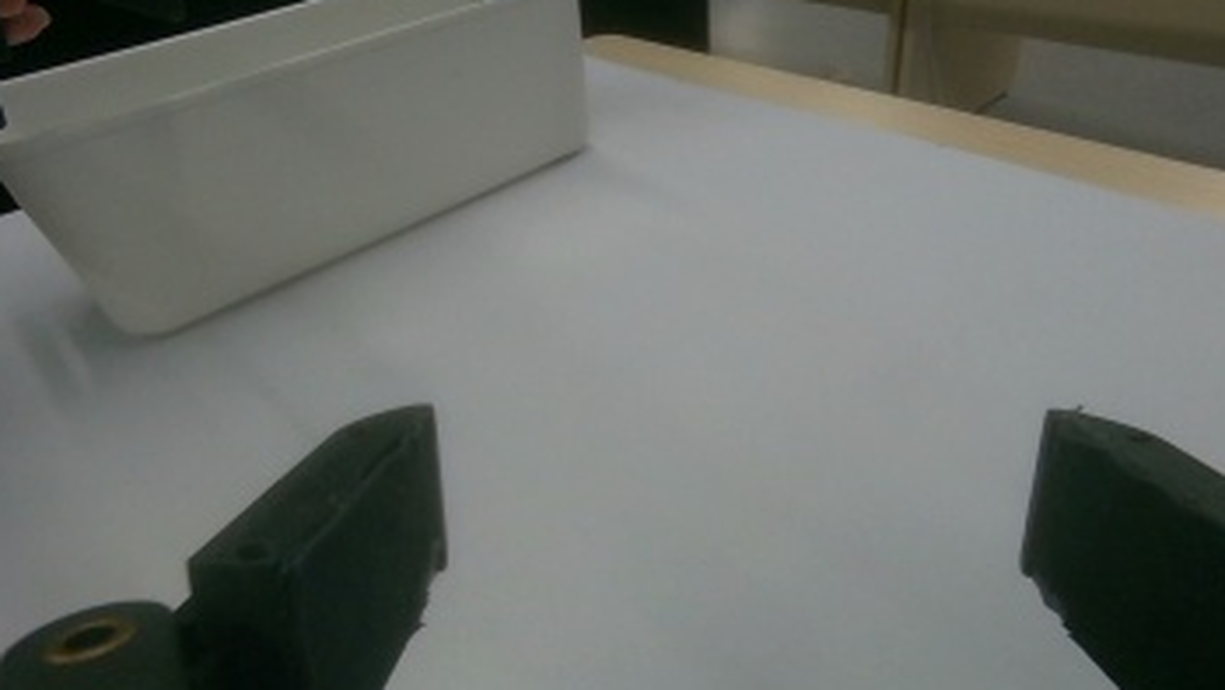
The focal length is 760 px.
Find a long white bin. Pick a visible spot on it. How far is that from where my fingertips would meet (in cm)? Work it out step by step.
Where the fingertips would meet: at (723, 440), depth ≈ 11.2 cm
Long white bin: at (208, 159), depth ≈ 31.6 cm
Forward = object depth - fingertip depth = 31.6 - 11.2 = 20.4 cm
Right of the fingertips ≈ -19.9 cm
Down from the fingertips ≈ -10.5 cm
Total distance = √(forward² + right² + down²) = √(20.4² + (-19.9)² + (-10.5)²) = 30.4 cm
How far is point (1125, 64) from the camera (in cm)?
212.4
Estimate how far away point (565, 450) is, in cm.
26.7
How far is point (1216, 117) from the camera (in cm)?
198.2
